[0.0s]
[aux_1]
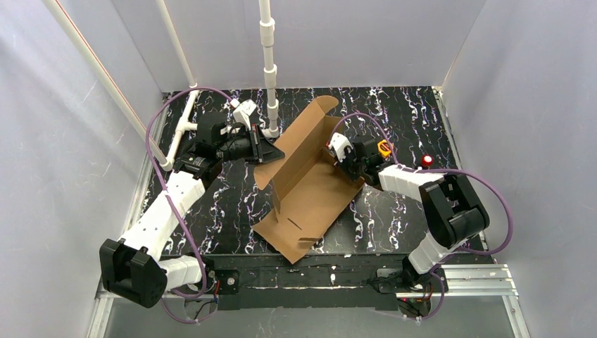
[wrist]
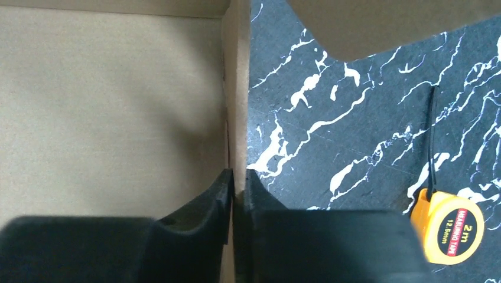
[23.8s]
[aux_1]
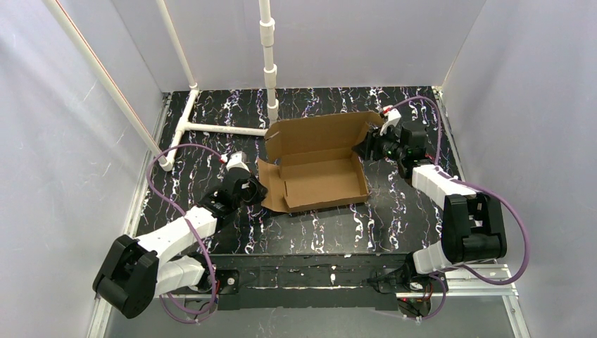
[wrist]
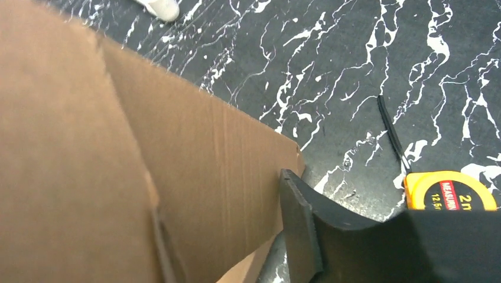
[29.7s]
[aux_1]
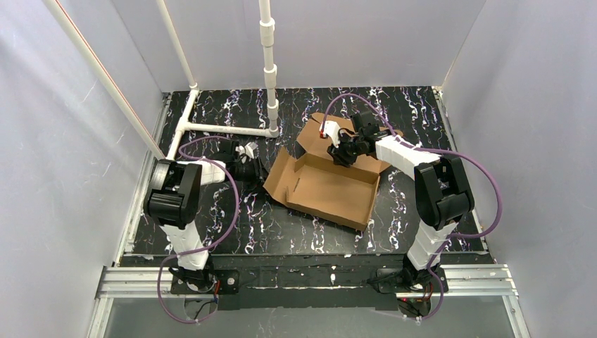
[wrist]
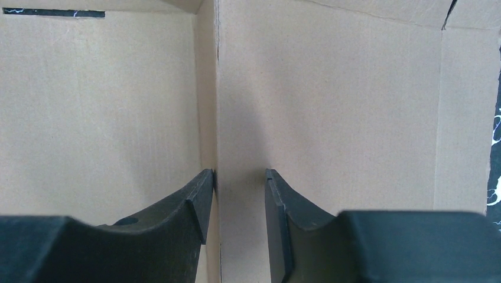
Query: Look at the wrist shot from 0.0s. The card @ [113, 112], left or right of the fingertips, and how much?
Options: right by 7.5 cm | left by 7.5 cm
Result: left by 7.5 cm
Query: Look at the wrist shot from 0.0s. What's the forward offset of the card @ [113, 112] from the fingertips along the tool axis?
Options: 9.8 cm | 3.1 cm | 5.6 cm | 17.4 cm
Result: 3.1 cm
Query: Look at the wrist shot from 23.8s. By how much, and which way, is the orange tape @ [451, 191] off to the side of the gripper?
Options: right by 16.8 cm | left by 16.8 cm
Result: right by 16.8 cm
